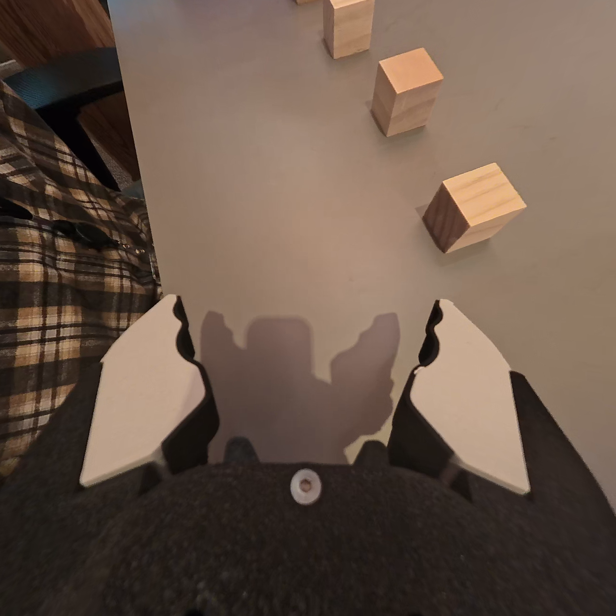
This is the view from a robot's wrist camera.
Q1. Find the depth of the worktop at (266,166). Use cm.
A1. Approximately 24.0 centimetres.

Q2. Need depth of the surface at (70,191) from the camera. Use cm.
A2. 27.6 centimetres.

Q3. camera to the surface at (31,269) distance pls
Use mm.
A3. 209 millimetres or so.

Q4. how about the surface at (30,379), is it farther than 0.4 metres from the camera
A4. Nope

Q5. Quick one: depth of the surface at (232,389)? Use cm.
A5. Roughly 18.8 centimetres from the viewpoint.

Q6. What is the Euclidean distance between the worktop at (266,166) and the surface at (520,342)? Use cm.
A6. Around 25.0 centimetres, point to point.

